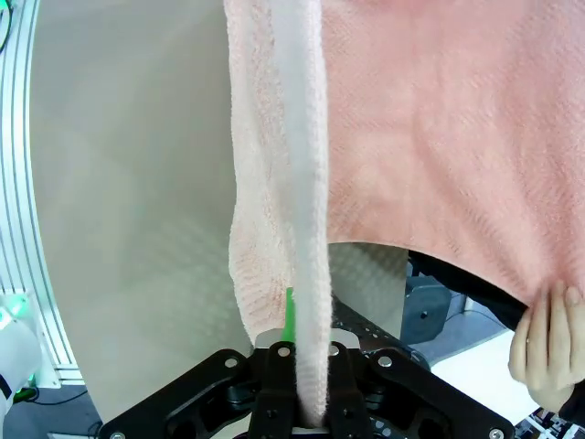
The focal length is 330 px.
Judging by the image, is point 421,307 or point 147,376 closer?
point 147,376

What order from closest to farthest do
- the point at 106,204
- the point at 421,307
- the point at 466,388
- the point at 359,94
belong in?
the point at 106,204 < the point at 359,94 < the point at 466,388 < the point at 421,307

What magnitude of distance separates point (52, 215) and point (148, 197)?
15.4cm

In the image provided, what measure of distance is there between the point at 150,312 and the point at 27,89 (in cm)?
48.0

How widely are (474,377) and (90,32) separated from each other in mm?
1112

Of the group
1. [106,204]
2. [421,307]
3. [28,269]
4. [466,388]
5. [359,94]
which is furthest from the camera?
[421,307]

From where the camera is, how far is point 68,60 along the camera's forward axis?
1.132 ft

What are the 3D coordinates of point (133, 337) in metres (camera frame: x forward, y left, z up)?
(0.461, 0.253, -0.177)

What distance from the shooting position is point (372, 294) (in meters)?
0.566

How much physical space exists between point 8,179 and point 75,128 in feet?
0.878

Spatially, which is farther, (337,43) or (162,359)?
(162,359)

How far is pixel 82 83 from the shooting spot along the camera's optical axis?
36.1 cm

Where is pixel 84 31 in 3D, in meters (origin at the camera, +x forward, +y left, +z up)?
(0.341, 0.296, 0.274)

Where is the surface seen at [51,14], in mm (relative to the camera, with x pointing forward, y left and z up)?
(315, 356, 311)

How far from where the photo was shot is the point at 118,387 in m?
0.469

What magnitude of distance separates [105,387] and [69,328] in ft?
0.413

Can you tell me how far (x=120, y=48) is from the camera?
14.39 inches

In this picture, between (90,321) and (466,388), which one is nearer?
(90,321)

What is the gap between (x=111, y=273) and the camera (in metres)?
0.430

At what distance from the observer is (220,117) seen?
1.408 feet

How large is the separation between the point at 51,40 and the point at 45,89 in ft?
0.245

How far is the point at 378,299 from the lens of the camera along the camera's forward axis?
574 mm

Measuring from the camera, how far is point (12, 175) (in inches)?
18.19
